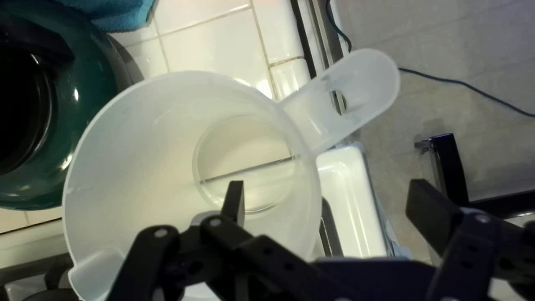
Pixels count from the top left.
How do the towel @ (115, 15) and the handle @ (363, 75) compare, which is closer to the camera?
The handle.
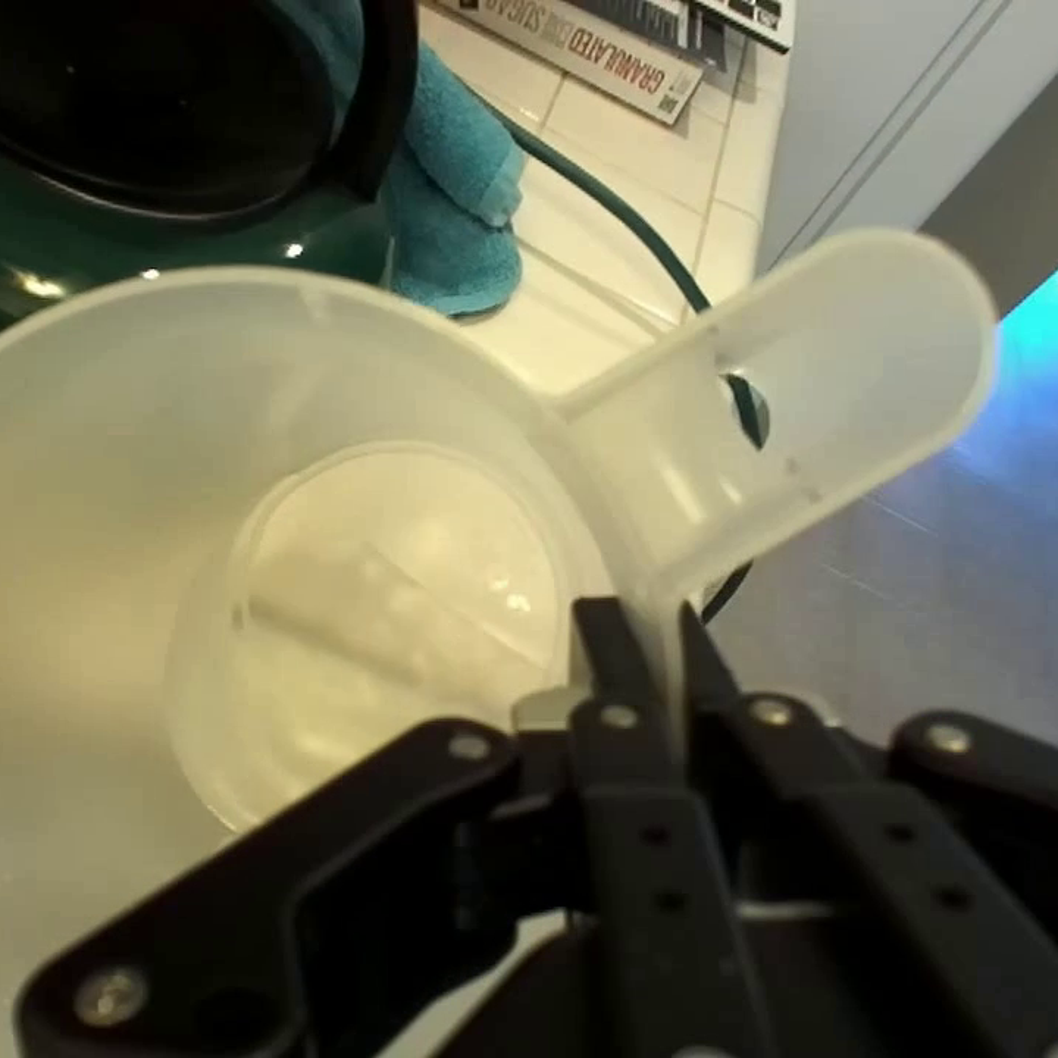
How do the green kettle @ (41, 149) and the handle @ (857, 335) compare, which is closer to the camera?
The handle.
